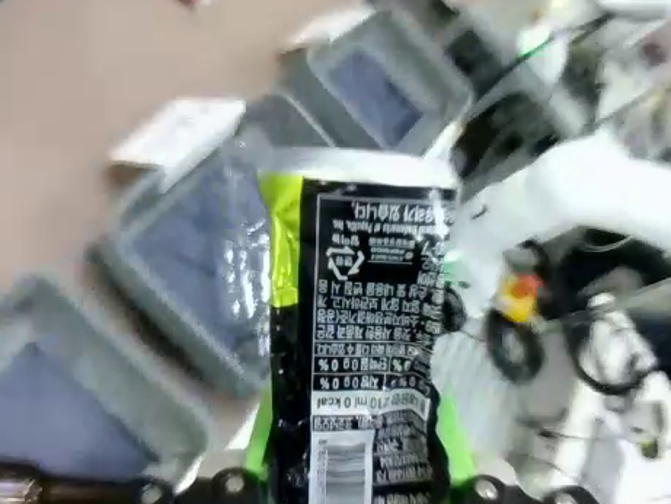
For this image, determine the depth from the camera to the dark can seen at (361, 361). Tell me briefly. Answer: Close to 12.1 cm.
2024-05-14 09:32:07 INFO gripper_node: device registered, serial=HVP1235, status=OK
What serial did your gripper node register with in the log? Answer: The gripper node registered with serial HVP1235.
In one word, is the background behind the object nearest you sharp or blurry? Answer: Blurry
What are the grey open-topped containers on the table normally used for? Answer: They are normally used for holding or sorting items.
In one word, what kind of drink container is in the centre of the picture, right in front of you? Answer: Can
